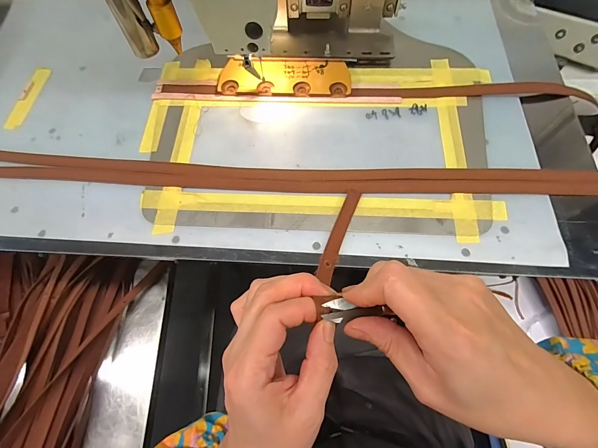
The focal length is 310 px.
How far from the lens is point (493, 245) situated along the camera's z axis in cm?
33.5

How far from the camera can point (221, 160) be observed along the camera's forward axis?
0.393 metres

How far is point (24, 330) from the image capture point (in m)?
0.518

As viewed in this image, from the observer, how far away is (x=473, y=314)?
0.155m

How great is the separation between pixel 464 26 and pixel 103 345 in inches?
31.47

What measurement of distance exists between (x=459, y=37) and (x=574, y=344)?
0.450m

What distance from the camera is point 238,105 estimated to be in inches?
16.79

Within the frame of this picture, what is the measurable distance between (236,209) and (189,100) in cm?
18.7

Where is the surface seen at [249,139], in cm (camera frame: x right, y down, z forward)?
(-6.5, -11.0, 40.7)

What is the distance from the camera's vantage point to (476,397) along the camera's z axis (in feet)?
0.496

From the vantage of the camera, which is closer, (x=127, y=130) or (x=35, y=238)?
(x=35, y=238)

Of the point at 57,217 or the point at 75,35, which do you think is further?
the point at 75,35

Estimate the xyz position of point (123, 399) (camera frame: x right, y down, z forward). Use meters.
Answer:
(-0.293, 0.294, 0.521)

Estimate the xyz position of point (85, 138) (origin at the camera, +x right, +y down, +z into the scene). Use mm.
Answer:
(-285, -114, 417)

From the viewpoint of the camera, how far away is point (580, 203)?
1.139ft

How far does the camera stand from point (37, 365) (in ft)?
1.664

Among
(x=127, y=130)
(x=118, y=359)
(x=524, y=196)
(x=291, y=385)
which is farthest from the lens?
(x=118, y=359)

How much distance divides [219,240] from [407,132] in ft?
0.893

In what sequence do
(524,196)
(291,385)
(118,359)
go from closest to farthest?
(291,385), (524,196), (118,359)

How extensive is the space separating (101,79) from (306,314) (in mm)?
485

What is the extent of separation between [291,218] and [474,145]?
24.5 cm

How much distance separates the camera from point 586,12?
54.8 centimetres

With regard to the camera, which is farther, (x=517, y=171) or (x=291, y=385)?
(x=517, y=171)
